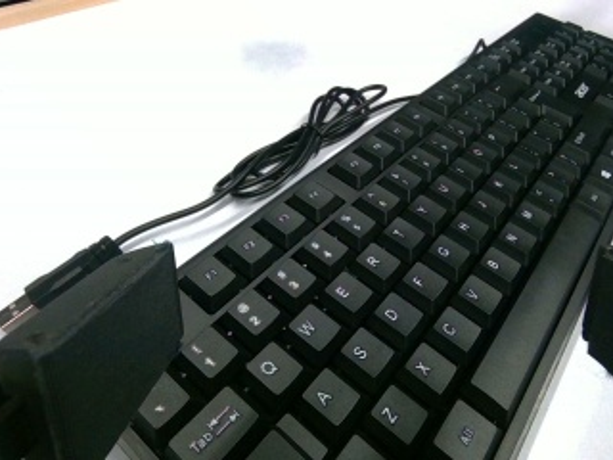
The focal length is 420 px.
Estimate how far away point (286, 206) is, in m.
0.18
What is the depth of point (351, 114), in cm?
25.0
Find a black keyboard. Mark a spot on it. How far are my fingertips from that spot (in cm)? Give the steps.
Where the fingertips would meet: pixel (380, 257), depth ≈ 11.4 cm
Black keyboard: pixel (382, 301), depth ≈ 15.2 cm
Forward = object depth − fingertip depth = 15.2 − 11.4 = 3.8 cm
Right of the fingertips ≈ 0.4 cm
Down from the fingertips ≈ 1.9 cm
Total distance = √(forward² + right² + down²) = √(3.8² + 0.4² + 1.9²) = 4.3 cm
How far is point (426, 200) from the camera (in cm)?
18.9
